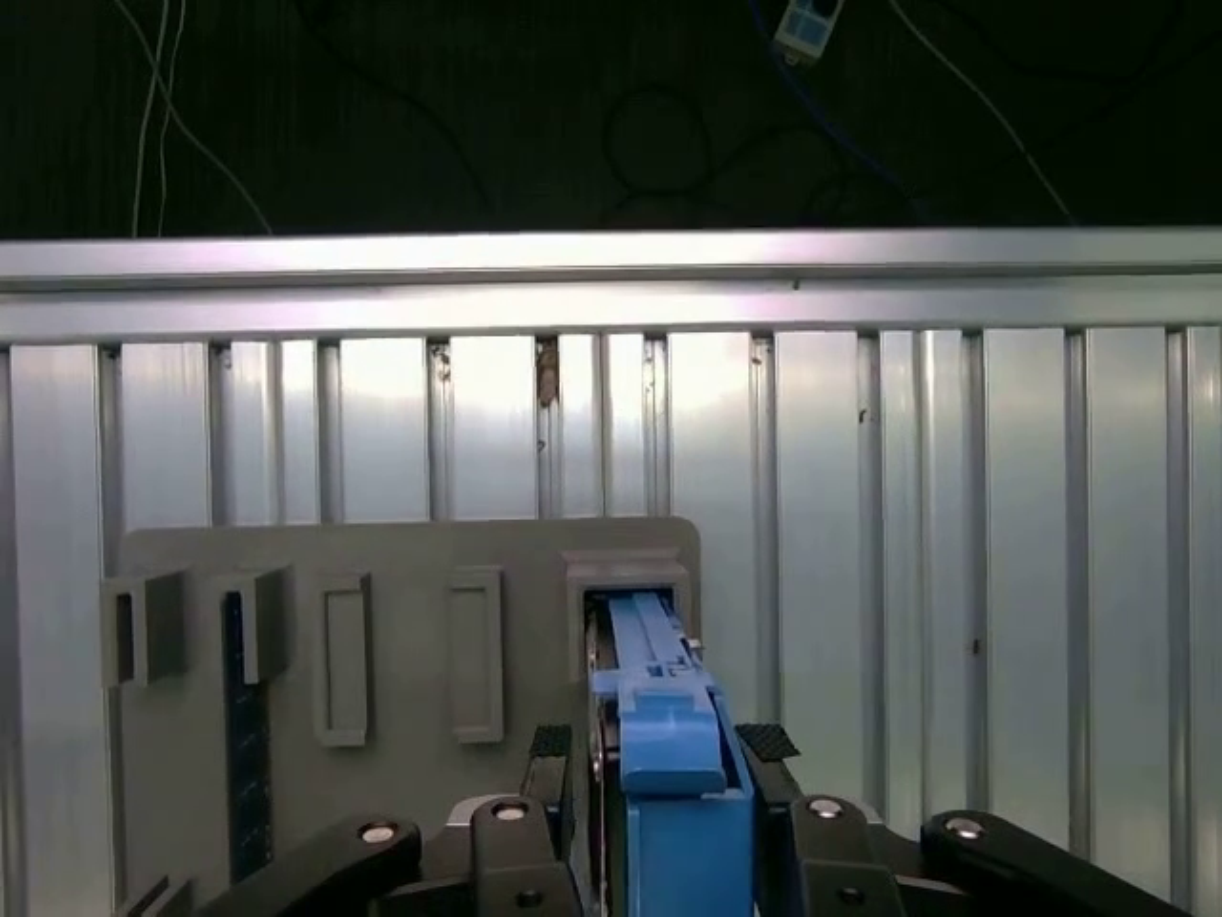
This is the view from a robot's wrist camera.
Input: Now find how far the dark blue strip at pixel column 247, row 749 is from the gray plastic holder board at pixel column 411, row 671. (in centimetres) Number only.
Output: 5.8
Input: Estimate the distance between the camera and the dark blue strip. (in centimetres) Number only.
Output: 25.2
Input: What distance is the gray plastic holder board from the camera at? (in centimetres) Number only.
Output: 26.8
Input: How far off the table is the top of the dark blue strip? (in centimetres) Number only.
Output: 3.1
